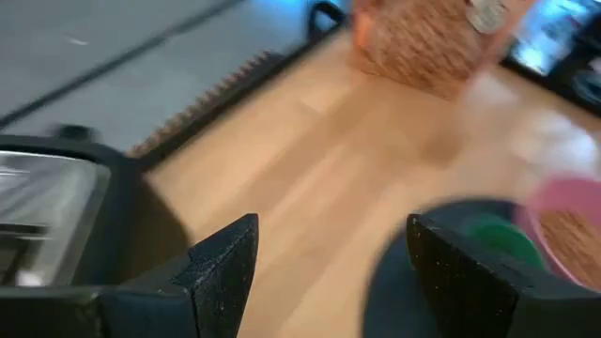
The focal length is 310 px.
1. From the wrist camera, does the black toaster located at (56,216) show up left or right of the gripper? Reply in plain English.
Relative to my fingers, the black toaster located at (56,216) is on my left.
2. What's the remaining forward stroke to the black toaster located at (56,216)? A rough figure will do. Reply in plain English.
The forward offset of the black toaster located at (56,216) from the gripper's fingertips along the gripper's axis is 5 centimetres.
